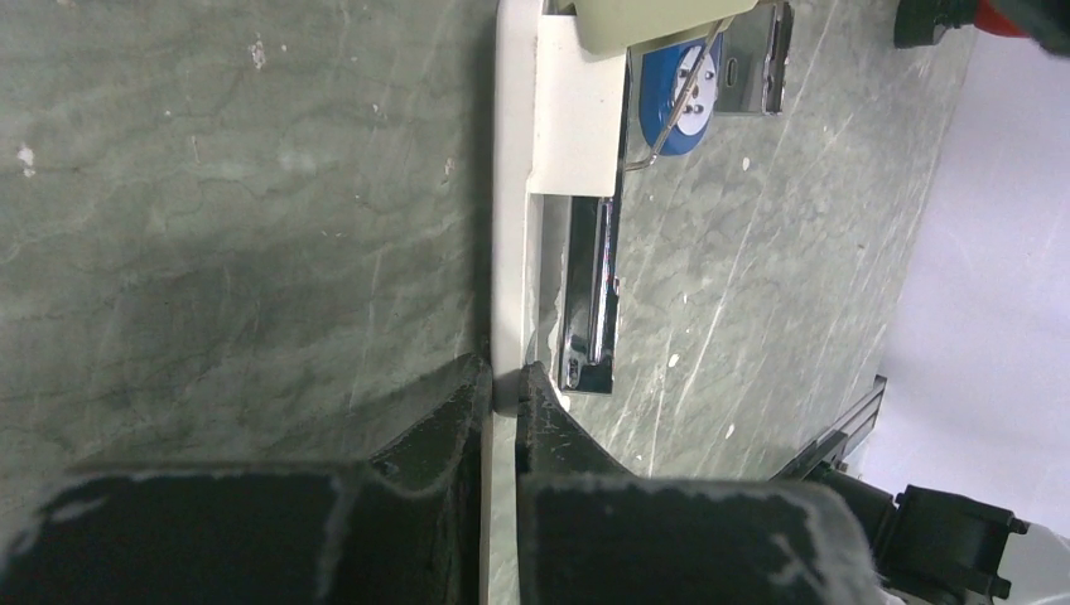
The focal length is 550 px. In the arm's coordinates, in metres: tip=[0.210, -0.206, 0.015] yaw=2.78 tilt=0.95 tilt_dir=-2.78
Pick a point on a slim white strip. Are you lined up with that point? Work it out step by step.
Slim white strip: at (510, 228)
Going straight down, the gripper lands at: (481, 356)
Offset right in the image ≈ -0.009 m, ignoring height (the point only appears right of the landing spot because of the viewpoint)
Offset up in the image ≈ 0.041 m
Image right, in the arm's axes = (cos(yaw), sin(yaw)) = (cos(2.78), sin(2.78)) = (-0.935, 0.354)
Image up, in the arm's axes = (-sin(yaw), cos(yaw)) = (-0.354, -0.935)
Move = offset right × image right + offset up × image up = -0.009 × (-0.935, 0.354) + 0.041 × (-0.354, -0.935) = (-0.006, -0.042) m
Goal = tip + move = (0.210, -0.206) + (-0.006, -0.042) = (0.204, -0.248) m
Length of the move = √((-0.006)² + (-0.042)²) = 0.042 m
Lined up (within 0.02 m)? 0.042 ≥ 0.02, so no
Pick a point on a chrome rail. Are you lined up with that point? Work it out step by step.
Chrome rail: at (593, 290)
Going straight down, the gripper lands at: (481, 356)
Offset right in the image ≈ 0.010 m
Offset up in the image ≈ 0.025 m
Image right, in the arm's axes = (cos(yaw), sin(yaw)) = (cos(2.78), sin(2.78)) = (-0.935, 0.354)
Image up, in the arm's axes = (-sin(yaw), cos(yaw)) = (-0.354, -0.935)
Move = offset right × image right + offset up × image up = 0.010 × (-0.935, 0.354) + 0.025 × (-0.354, -0.935) = (-0.018, -0.020) m
Goal = tip + move = (0.210, -0.206) + (-0.018, -0.020) = (0.192, -0.226) m
Length of the move = √((-0.018)² + (-0.020)²) = 0.027 m
Lined up (within 0.02 m)? 0.027 ≥ 0.02, so no
